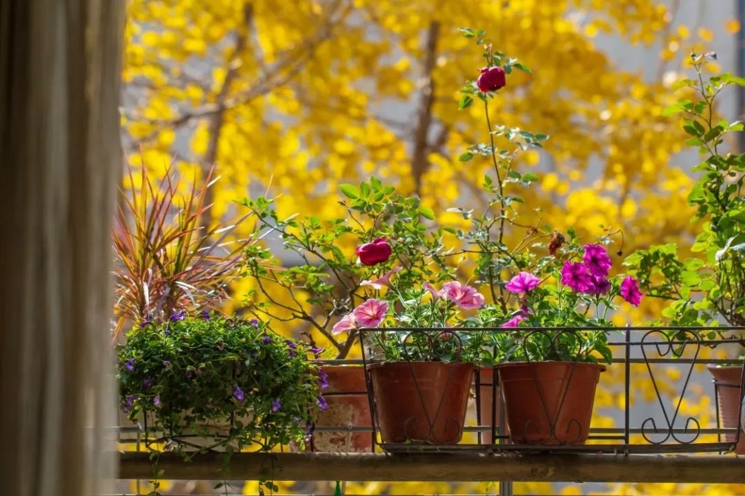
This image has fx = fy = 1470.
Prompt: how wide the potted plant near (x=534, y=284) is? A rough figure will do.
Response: 0.3 m.

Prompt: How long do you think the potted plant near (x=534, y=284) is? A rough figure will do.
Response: 0.7 m.

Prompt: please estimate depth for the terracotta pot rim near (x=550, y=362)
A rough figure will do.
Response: 2.2 m.

